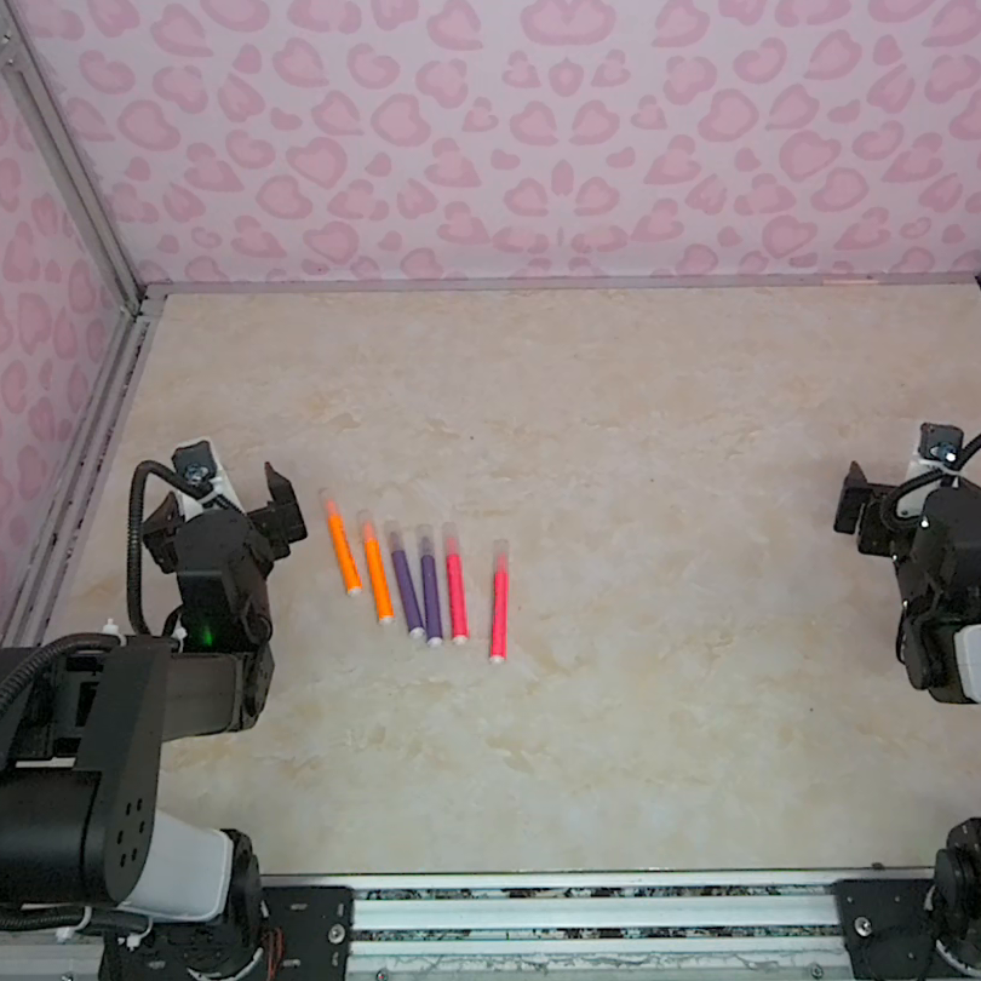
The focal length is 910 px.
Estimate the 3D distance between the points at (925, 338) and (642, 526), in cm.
48.2
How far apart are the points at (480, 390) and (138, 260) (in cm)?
51.6
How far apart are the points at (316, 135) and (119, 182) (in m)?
0.266
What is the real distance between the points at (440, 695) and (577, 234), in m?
0.614
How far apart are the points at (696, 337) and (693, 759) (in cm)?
52.6
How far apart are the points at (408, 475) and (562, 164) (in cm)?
42.5
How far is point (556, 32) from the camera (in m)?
0.994
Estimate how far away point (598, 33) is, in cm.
99.5
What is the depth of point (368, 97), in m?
1.053
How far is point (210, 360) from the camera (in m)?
1.160
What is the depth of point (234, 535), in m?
0.715
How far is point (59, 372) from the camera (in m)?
1.113
